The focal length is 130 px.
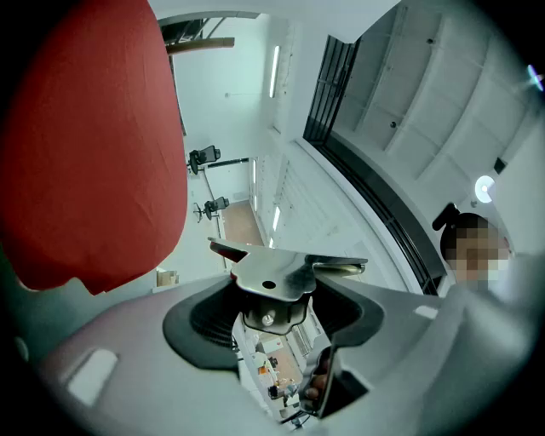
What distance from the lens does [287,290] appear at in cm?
8.7

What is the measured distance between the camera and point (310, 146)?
2.371m

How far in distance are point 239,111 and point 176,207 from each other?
118.52 inches

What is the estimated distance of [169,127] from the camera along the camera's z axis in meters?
0.411

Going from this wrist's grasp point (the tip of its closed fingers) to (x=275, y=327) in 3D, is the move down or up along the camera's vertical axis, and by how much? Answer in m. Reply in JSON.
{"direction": "down", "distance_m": 0.041}

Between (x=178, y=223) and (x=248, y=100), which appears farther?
(x=248, y=100)

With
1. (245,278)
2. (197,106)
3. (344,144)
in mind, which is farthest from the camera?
(344,144)

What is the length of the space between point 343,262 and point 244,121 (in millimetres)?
3493

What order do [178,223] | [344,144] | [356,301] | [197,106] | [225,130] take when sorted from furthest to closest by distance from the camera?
[344,144], [225,130], [197,106], [178,223], [356,301]

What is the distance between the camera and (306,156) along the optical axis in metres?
2.347

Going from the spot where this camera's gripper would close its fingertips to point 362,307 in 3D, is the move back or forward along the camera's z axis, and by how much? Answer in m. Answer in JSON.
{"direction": "back", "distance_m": 0.052}

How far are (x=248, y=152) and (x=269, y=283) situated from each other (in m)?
3.855

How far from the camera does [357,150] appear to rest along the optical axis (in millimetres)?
3110

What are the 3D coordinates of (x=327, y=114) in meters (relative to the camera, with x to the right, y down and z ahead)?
(1.153, -2.222, 2.259)

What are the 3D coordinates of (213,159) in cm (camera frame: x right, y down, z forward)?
(-152.1, -140.3, 286.8)

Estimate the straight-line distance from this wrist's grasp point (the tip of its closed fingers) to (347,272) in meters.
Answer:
0.071

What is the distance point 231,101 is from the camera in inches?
84.14

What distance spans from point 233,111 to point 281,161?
159.5 cm

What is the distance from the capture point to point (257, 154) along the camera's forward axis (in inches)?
139.37

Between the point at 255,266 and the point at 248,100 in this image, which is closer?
the point at 255,266

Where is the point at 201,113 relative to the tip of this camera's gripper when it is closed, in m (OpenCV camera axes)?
(-1.593, -2.277, 2.012)

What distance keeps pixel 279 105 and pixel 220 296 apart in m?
3.456

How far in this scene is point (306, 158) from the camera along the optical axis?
232.2 centimetres

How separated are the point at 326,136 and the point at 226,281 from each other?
3.515 m

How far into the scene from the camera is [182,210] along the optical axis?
1.827ft

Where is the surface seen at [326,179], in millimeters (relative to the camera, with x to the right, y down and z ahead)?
(908, -644, 2110)

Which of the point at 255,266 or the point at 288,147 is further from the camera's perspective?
the point at 288,147
